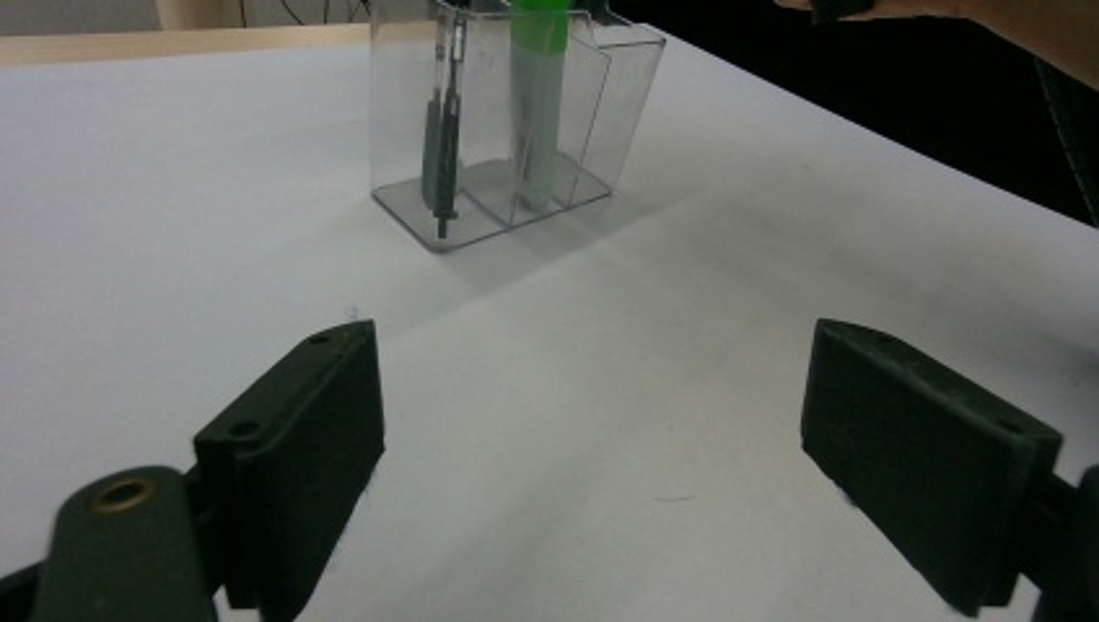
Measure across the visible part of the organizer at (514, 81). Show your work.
Physical span: about 13.1 cm
Opposite edges: (371, 125), (636, 125)
Span in pixels = 636 - 371 = 265 px
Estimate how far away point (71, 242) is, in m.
0.210
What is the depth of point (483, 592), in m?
0.149
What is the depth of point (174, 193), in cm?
24.3
